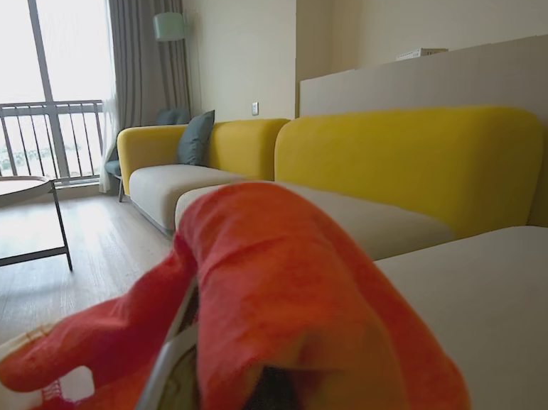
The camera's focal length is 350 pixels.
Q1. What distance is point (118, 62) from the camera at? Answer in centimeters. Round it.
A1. Approximately 316 centimeters

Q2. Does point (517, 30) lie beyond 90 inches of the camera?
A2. No

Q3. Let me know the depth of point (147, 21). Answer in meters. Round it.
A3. Approximately 3.24 meters

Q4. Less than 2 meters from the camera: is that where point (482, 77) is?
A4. Yes

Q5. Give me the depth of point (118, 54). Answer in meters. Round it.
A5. Approximately 3.15 meters

